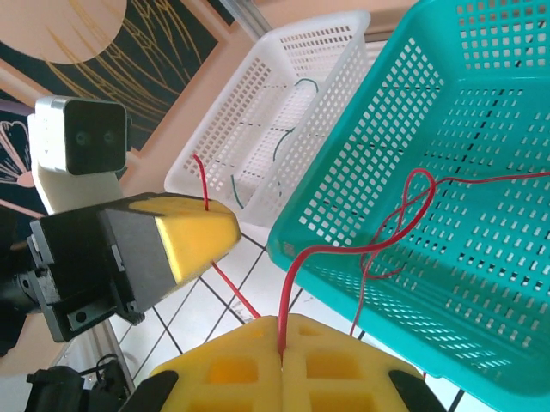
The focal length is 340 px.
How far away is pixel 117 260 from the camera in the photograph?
18.6 centimetres

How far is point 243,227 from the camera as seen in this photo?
55.8cm

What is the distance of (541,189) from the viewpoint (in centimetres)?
30.6

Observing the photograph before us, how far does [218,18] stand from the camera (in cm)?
75.3

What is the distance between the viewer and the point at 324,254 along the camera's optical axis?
1.220ft

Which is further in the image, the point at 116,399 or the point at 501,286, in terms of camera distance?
the point at 116,399

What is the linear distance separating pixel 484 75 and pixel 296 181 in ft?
0.835

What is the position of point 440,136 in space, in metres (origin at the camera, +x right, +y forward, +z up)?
(0.198, 0.402, 0.088)

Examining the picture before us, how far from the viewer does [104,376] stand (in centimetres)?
58.0

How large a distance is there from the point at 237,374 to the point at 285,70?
25.90 inches

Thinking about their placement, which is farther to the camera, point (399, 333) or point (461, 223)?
point (461, 223)

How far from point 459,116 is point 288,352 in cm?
41.7

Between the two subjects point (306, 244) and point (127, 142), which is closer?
point (127, 142)

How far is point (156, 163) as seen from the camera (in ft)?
2.500

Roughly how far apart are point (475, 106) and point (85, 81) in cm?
65.9

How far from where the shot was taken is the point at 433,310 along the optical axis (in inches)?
12.32

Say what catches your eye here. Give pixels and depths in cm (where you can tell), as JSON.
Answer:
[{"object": "teal basket", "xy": [481, 172], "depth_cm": 34.9}, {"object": "green cable", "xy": [279, 142]}, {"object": "red cable", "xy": [344, 249]}]

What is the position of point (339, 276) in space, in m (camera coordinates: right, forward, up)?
(0.065, 0.337, -0.067)
